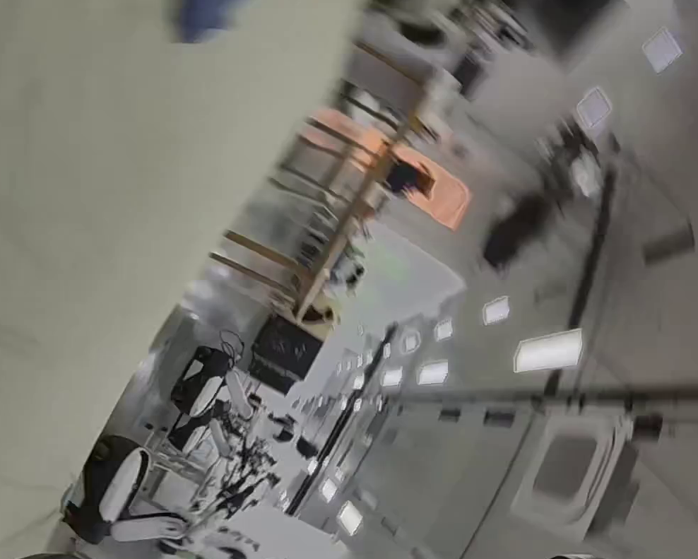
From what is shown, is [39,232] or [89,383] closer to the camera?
[39,232]

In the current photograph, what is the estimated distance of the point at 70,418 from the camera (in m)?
0.70

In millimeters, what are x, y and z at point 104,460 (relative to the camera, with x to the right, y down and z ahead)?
(-1437, 995, 1872)

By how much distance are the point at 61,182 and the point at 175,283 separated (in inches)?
21.80

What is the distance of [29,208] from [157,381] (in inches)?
123.21

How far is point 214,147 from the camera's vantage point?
0.63 metres

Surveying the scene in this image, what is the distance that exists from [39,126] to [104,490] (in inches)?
92.85

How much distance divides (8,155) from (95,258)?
26.1 cm

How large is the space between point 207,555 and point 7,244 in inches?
98.44

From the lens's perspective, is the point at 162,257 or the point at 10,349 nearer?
the point at 10,349

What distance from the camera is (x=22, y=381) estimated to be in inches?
18.01

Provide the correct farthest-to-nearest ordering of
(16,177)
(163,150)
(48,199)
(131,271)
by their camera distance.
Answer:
(131,271) → (163,150) → (48,199) → (16,177)

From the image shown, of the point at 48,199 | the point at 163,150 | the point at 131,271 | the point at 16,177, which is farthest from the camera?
the point at 131,271

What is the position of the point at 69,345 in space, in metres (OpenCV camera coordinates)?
(-0.466, 0.089, 0.558)

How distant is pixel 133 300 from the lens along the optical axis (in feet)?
2.33

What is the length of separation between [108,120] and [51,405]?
55.0cm

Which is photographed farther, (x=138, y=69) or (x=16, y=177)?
(x=138, y=69)

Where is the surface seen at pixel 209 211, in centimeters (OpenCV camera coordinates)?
(-28.5, -14.9, 80.3)

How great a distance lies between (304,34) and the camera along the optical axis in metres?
0.62

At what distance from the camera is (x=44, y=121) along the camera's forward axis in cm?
28.1

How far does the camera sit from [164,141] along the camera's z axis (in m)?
0.49

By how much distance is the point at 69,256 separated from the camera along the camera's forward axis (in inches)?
17.29

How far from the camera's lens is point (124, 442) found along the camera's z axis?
2.03 meters
